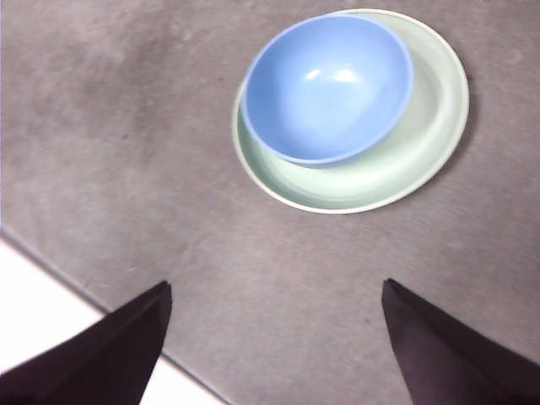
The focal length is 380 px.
**Question:** As seen by the hand camera, should the hand move up or down to line up on the bowl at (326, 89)?
**Answer:** Up

**Question:** Can you tell me the distance from the gripper's fingers to the plate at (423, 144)?
**Answer:** 9.9 in

**Question:** right shift needed to reach the bowl?
**Answer:** Yes

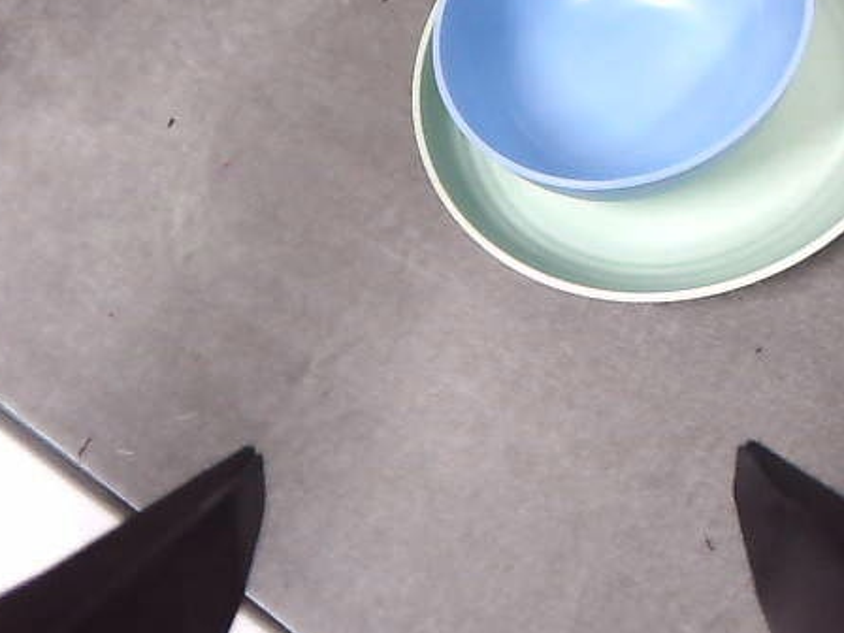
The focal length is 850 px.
**Question:** As seen by the hand camera, should the hand move up or down to line up on the bowl at (626, 17)?
**Answer:** Up

**Question:** right shift needed to reach the bowl at (626, 17)?
**Answer:** Yes

